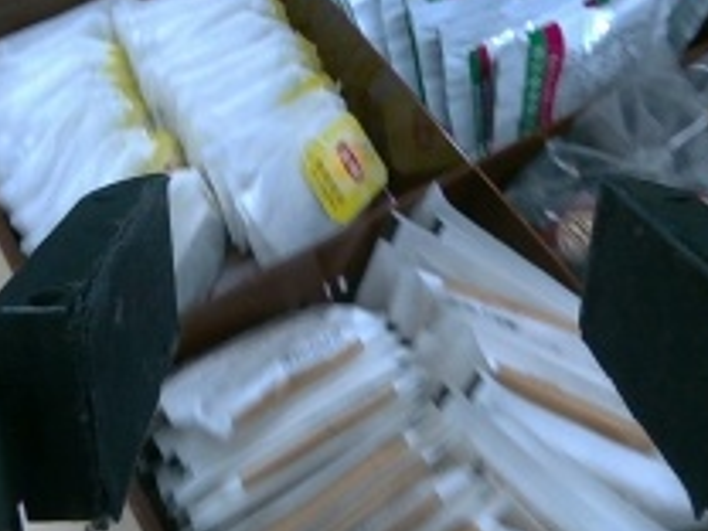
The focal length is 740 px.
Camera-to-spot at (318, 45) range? Approximately 0.263 metres.
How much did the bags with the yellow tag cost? Can't tell the price from the photo
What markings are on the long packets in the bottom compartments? They are whitish with a tan or brown stripe running along them.
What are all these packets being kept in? A brown box with divided compartments
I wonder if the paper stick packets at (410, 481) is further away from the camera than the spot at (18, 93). No.
